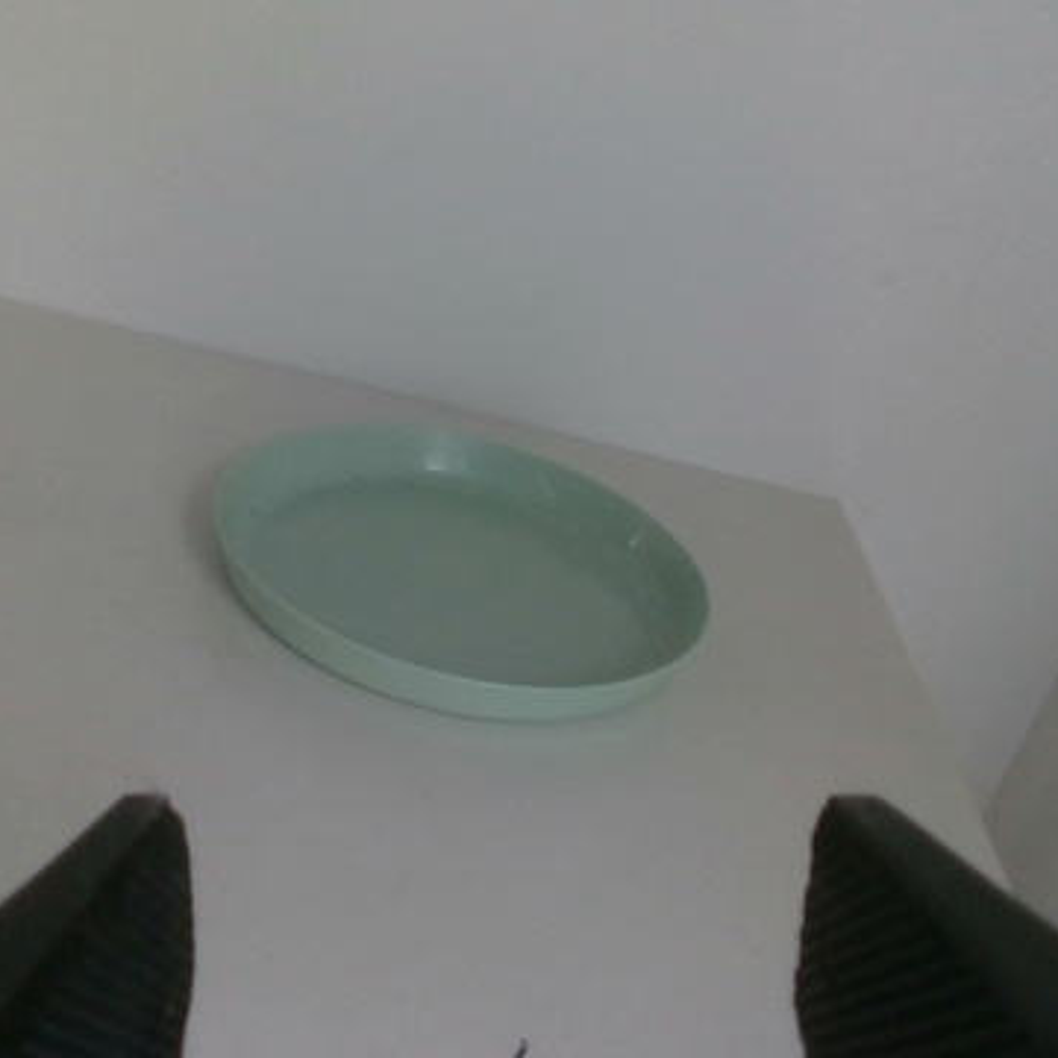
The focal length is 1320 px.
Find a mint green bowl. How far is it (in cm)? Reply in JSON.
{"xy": [442, 562], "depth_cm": 51.4}
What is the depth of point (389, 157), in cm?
60.4
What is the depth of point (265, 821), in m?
0.362
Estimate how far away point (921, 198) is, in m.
0.598
